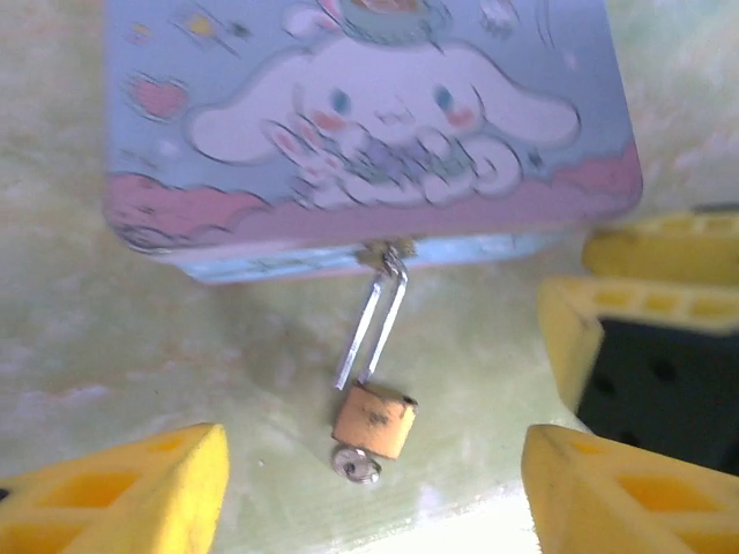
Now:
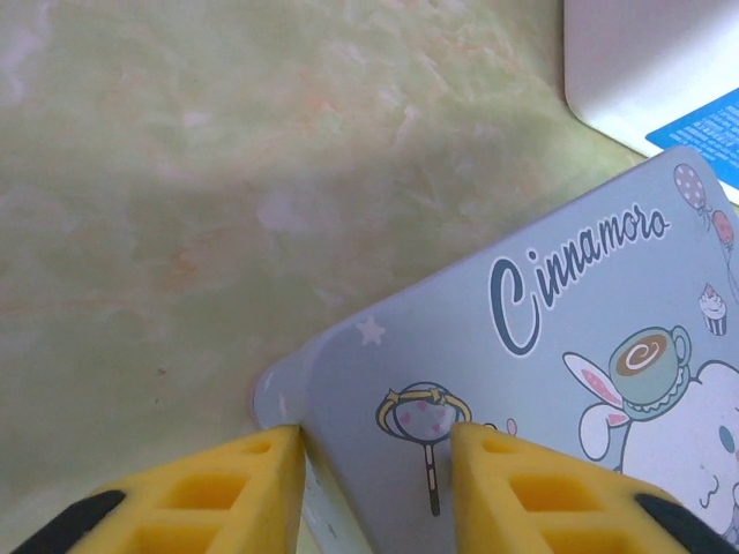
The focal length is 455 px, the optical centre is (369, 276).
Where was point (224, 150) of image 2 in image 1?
out of view
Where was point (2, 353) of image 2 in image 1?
[38, 56]
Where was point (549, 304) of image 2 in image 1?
out of view
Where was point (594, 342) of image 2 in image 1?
out of view
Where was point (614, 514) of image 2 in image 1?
on the gripper
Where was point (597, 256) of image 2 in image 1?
out of view
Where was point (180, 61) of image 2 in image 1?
out of view
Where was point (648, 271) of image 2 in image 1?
out of view
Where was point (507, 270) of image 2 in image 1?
out of view
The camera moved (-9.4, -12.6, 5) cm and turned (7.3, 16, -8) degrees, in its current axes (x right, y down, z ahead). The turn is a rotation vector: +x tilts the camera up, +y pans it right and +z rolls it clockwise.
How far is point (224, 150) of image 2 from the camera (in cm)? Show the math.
Match in image 1: out of view, so can't triangulate
Estimated depth: about 16.9 cm
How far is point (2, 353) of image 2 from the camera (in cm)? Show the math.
Match in image 1: (38, 56)
Lens distortion: small
With the camera's turn undone = (38, 56) rotated by (-7.3, -16, 8) degrees = (-134, 12)
Shift in y = 12 - 353 = -341 px
Pixels from centre = 12 - 276 = -264 px
Depth = (focal length * move down - pixels from centre * move ahead) / shift = (455 * (-12.6) - (-264) * 5) / (-341) = (-5733 - (-1320)) / (-341) = -4413 / (-341) = 12.9 cm
